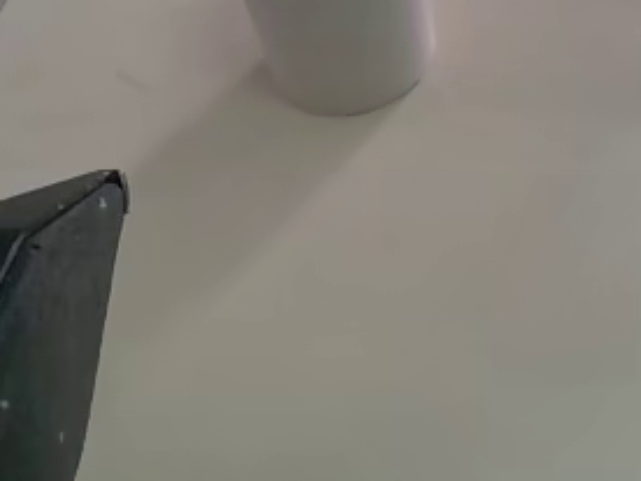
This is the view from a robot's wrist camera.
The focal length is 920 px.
Would you say the spot at (x=161, y=180) is behind the spot at (x=56, y=468), depth-wise, from the camera's view? Yes or no? Answer: Yes
Compute the depth of the spot at (x=349, y=31) in camera coordinates. Report lengths in cm. Reply in plain English. Answer: Estimated at 35.7 cm.
Estimate how far the spot at (x=56, y=468) lies from the spot at (x=175, y=175) in the physical scene. Report lengths in cm. Reply in plain English. Answer: Around 31.3 cm, point to point.
From the camera, how far is the spot at (x=319, y=94)? Report lengths in cm. Reply in plain English. Answer: 38.0 cm.
